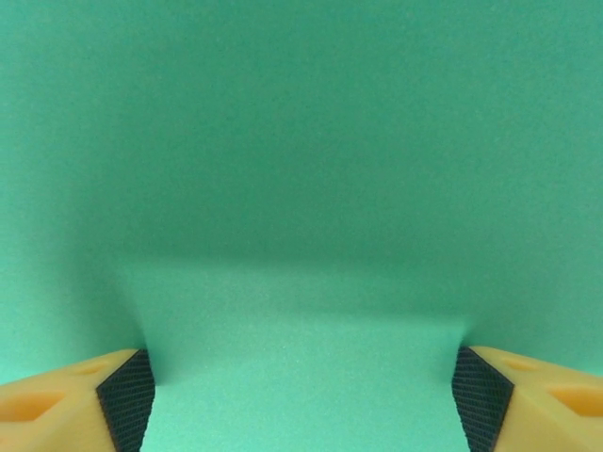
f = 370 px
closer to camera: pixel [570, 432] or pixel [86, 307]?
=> pixel [570, 432]
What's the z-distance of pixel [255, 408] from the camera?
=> 9.6 cm
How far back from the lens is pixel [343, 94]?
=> 6.4 cm
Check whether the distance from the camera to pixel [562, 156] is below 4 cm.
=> nope
